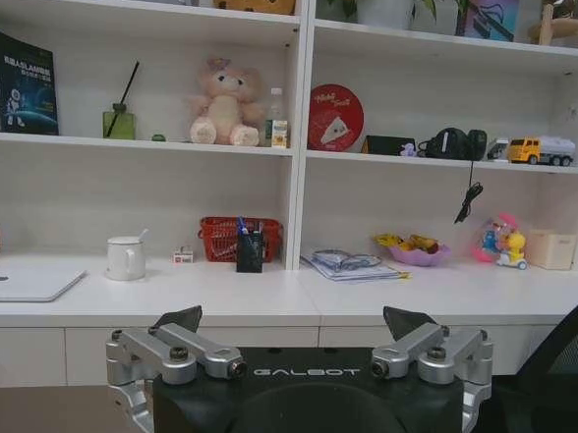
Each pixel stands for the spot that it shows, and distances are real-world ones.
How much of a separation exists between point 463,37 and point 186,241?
41.25 inches

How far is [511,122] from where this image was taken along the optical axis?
4.691ft

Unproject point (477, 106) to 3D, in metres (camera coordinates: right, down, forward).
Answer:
(0.671, -0.393, 1.399)

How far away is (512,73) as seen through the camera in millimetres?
1393

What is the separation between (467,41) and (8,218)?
1.497 metres

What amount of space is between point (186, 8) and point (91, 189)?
0.629m

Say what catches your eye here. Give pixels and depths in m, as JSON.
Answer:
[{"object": "thin silver laptop", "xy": [19, 283], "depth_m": 0.817}, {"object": "black holder", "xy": [251, 253], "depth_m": 1.057}]

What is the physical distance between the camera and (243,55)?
4.051ft

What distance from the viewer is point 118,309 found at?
29.31 inches

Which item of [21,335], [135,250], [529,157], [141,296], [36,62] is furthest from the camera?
[529,157]

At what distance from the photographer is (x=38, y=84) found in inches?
43.01

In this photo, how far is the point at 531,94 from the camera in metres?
1.427

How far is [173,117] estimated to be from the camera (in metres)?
1.231

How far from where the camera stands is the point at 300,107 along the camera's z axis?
105.8 cm

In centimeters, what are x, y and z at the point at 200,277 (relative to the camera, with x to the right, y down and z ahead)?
(-23.2, 15.9, 98.9)

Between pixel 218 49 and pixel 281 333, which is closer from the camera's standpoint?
pixel 281 333

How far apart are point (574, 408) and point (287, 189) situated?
916 mm

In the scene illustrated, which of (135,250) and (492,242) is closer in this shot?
(135,250)
